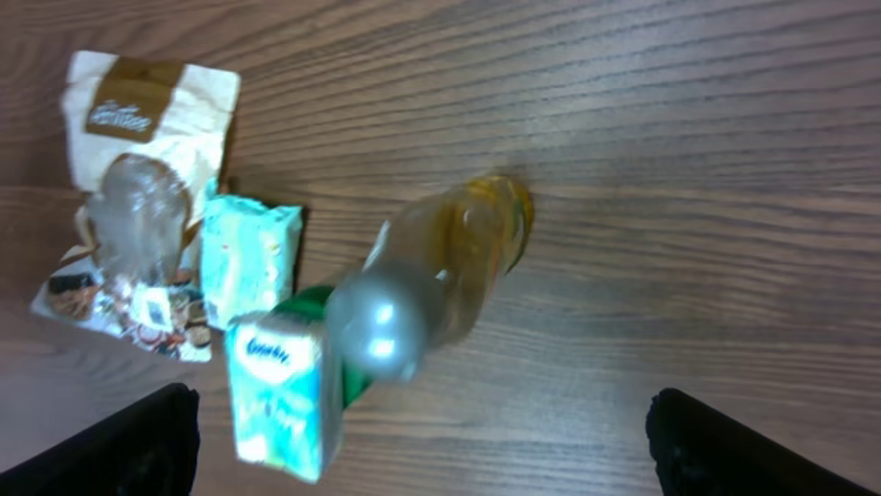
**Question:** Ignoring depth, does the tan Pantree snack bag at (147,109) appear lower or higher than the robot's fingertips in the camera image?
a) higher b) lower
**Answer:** a)

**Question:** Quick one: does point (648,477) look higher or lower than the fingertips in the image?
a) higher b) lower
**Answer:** b)

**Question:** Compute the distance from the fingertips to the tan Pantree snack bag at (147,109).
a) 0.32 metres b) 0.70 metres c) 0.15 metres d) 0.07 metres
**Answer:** a)

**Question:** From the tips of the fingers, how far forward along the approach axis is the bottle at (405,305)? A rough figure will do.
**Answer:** 0.03 metres.

